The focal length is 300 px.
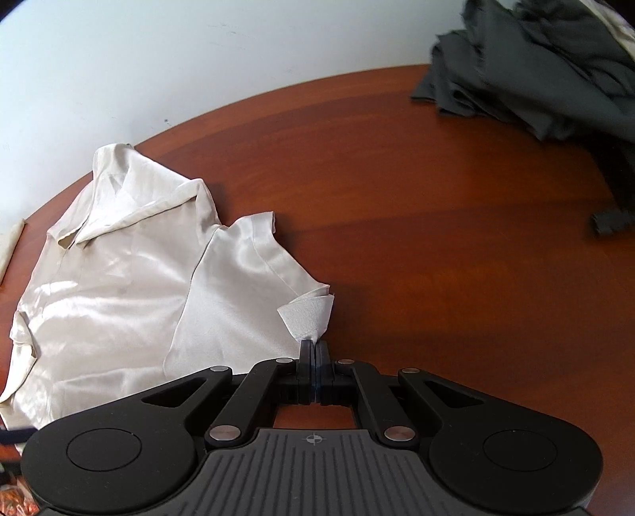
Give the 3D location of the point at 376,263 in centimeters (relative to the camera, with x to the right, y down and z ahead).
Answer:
(4.3, -0.9, 22.0)

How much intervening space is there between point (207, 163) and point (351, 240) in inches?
9.69

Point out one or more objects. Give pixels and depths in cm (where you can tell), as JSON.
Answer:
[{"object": "cream satin collared shirt", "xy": [119, 286]}, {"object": "reddish-brown wooden table", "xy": [437, 238], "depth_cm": 21.8}, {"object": "pale wall", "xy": [199, 60], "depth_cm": 37.9}]

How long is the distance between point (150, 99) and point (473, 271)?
1.973ft

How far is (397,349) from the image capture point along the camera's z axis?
0.601 ft

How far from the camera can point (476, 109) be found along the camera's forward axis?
28.4 cm

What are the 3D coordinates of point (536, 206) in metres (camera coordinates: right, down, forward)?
(0.192, -0.062, 0.205)

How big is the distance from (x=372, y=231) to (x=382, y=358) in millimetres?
104

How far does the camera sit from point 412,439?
0.054 m

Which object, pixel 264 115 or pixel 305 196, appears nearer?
pixel 305 196

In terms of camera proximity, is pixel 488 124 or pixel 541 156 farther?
pixel 488 124

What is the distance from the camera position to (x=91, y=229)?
31.6cm

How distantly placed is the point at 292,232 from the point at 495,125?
270 millimetres

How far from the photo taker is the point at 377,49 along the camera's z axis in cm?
37.4

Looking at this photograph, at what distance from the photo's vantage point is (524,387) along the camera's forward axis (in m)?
0.146

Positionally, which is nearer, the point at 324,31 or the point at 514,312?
the point at 514,312

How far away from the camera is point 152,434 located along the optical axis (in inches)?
1.97

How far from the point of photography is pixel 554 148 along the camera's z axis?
0.762 feet
